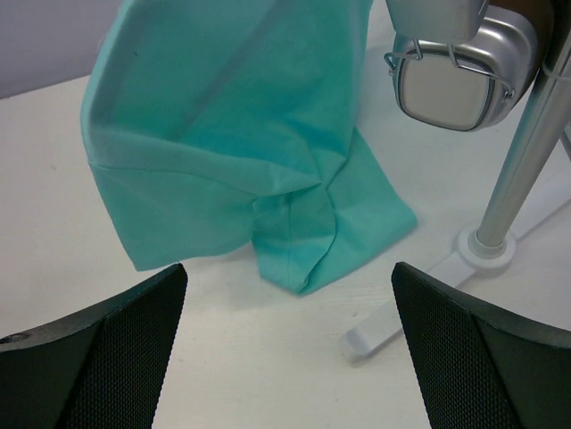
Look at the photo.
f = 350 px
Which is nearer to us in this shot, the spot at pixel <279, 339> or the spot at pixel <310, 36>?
the spot at pixel <310, 36>
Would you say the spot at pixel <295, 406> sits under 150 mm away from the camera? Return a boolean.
false
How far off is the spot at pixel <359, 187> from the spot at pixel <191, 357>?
298 mm
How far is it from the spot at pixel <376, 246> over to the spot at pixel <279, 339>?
158 mm
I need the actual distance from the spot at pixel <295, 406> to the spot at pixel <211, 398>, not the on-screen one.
99 mm
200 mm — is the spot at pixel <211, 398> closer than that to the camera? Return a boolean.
false
